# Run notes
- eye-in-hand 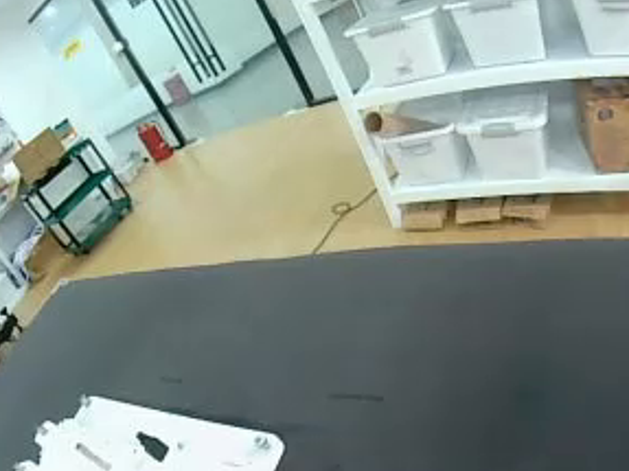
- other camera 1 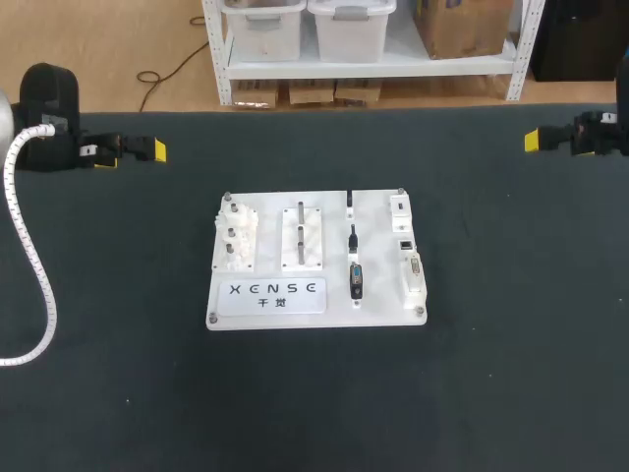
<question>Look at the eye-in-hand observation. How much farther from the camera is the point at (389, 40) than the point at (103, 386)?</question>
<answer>Roughly 2.5 ft</answer>
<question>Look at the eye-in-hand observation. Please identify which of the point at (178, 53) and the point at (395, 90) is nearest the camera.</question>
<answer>The point at (395, 90)</answer>
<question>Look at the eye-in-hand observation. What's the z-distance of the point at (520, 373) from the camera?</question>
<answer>Roughly 1.0 ft</answer>
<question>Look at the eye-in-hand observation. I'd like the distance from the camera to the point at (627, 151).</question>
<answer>Roughly 3.9 ft</answer>
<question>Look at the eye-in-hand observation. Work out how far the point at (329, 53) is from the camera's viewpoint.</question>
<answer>Roughly 4.7 ft</answer>
